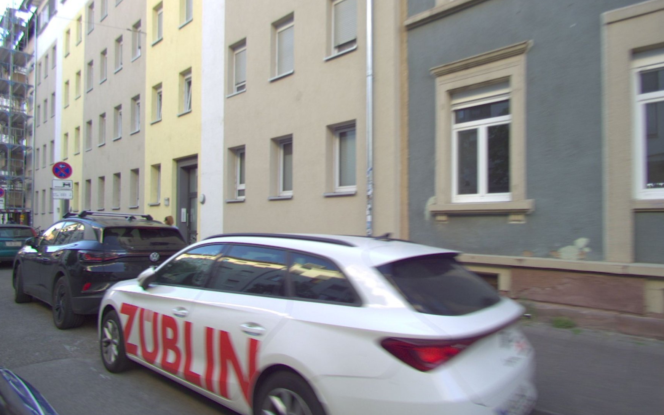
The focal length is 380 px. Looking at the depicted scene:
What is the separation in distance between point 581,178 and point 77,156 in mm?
21480

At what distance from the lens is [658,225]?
4.55 metres

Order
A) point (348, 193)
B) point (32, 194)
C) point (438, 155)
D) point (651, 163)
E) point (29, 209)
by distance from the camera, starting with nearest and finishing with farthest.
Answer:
point (651, 163)
point (438, 155)
point (348, 193)
point (32, 194)
point (29, 209)

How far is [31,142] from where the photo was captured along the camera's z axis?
2761 cm

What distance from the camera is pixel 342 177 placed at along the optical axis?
318 inches

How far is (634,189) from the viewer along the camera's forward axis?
183 inches

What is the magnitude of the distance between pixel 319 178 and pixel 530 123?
4.04 metres

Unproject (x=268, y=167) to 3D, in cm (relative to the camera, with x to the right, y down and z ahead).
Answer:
(-150, -92, 904)

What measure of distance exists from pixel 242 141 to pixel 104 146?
1015cm

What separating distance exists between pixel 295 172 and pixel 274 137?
1.13 m

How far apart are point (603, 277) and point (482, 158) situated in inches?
91.4

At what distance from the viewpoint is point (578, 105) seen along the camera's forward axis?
16.7 ft

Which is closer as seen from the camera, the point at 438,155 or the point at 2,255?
the point at 438,155

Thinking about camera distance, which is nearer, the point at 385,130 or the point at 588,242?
the point at 588,242

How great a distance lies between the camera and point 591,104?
16.2 feet

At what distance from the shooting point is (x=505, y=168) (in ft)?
31.5

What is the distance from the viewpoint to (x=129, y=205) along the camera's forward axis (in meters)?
14.6

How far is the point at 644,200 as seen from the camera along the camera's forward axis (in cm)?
464

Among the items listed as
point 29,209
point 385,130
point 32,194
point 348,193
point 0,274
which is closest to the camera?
point 385,130

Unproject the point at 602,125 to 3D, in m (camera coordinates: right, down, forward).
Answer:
(3.48, -1.03, 4.87)

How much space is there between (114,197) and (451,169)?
574 inches

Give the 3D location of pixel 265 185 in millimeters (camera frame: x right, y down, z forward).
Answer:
(-1603, -498, 9104)

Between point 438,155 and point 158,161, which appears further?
point 158,161
